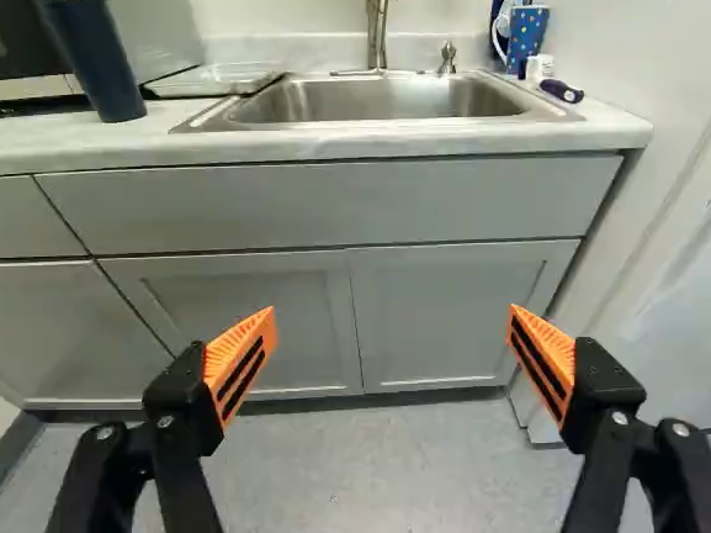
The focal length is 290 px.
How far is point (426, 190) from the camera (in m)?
0.450
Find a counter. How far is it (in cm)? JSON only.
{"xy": [354, 142], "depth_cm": 40.6}
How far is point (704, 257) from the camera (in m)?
0.376
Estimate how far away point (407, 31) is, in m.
0.798
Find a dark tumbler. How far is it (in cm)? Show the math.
Pixel: (99, 63)
Opposite edges: (69, 69), (122, 46)
Apparent size = √((122 - 69)² + (69 - 46)²) = 58 px
Actual size ≈ 8.1 cm
Depth = focal length × actual size / apparent size = 290 × 8.1 / 58 = 40.5 cm
